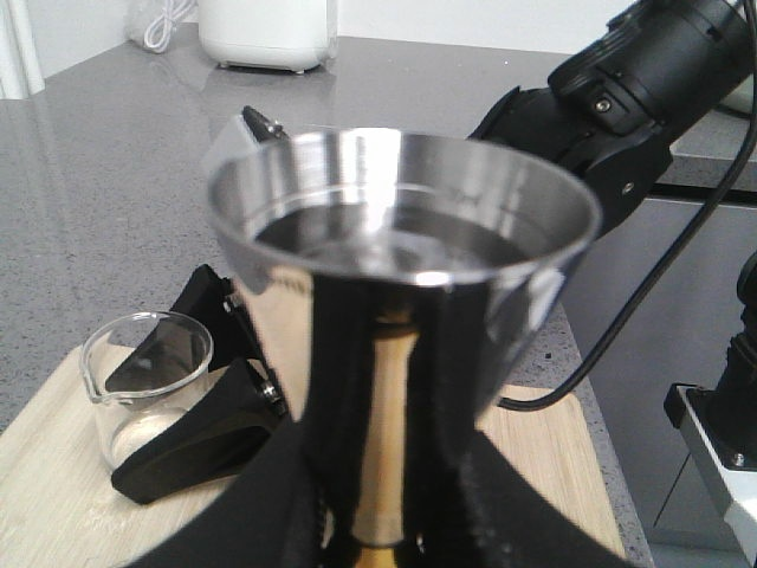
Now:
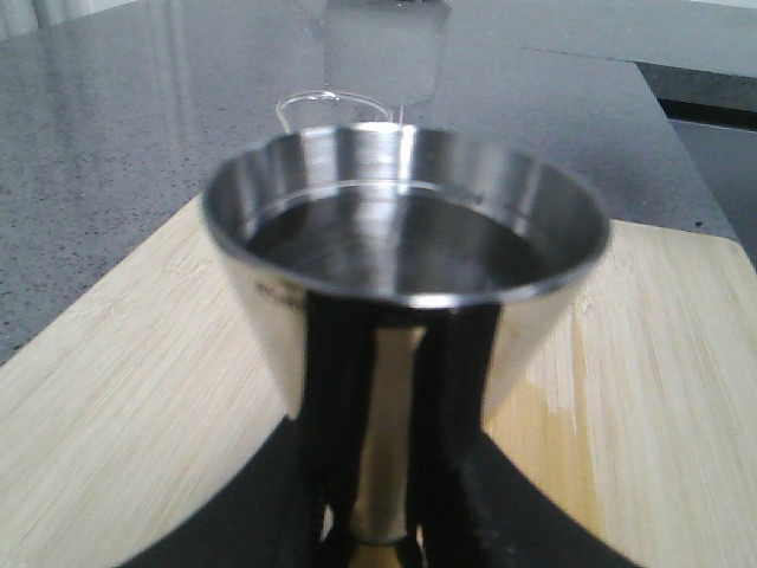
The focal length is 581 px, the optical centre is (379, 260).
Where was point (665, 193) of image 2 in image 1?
hidden
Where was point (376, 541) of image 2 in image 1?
moved
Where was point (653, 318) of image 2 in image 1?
hidden
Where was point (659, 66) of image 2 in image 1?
hidden
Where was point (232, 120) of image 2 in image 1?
[83, 270]
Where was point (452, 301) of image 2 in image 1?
moved
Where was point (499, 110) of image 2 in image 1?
hidden
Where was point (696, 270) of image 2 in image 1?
[534, 441]
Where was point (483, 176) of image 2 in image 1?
moved
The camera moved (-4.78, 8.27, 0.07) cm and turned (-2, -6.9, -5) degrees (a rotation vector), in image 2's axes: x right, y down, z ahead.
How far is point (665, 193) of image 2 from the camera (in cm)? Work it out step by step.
Same point in image 1: hidden, so can't triangulate
Estimated depth ≈ 40.1 cm
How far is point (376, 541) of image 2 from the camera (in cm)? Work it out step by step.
Same point in image 1: it moved, so can't triangulate
Estimated depth ≈ 9.1 cm
